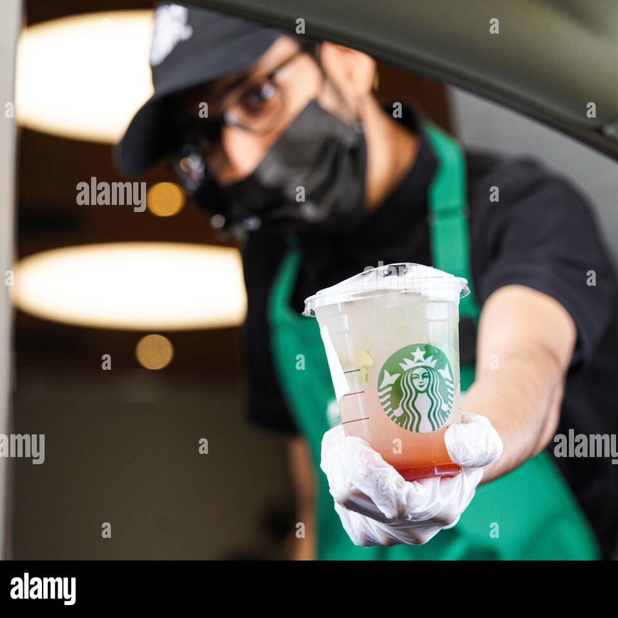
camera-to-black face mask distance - 1071 millimeters
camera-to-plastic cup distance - 698 millimeters
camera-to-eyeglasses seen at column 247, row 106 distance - 1091 millimeters
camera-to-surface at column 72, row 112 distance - 1481 millimeters
